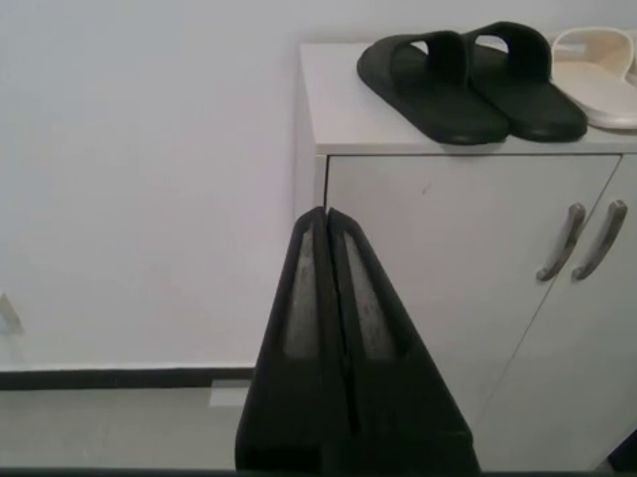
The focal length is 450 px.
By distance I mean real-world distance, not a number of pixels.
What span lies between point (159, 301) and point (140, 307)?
0.04 metres

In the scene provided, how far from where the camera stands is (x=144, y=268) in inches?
27.04

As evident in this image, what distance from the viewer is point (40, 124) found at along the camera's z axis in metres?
0.53

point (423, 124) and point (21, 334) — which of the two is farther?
point (21, 334)

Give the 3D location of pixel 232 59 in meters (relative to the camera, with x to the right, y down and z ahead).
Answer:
(-0.103, -0.210, 0.513)

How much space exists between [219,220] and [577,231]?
446 millimetres

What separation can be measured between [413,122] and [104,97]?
1.273 ft

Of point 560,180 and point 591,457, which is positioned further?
point 591,457

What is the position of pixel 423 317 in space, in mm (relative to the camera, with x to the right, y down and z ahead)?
(100, 77, 440)

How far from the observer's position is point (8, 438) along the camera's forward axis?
0.78m

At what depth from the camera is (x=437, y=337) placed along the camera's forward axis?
46.4 cm

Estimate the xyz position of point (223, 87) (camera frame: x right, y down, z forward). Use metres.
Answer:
(-0.117, -0.183, 0.531)

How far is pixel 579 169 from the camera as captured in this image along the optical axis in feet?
1.15

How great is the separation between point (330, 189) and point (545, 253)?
21.1 cm

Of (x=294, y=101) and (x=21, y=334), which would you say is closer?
(x=294, y=101)

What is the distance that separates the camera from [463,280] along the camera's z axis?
413 millimetres

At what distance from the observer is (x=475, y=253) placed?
0.39 m

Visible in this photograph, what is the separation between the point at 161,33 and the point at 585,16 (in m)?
0.49

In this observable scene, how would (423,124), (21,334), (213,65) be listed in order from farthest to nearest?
(21,334) → (213,65) → (423,124)

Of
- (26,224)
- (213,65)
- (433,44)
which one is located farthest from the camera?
(26,224)

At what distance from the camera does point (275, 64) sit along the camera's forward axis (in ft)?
1.71

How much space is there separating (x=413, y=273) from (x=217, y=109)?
1.049 ft

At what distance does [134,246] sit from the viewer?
65.8cm
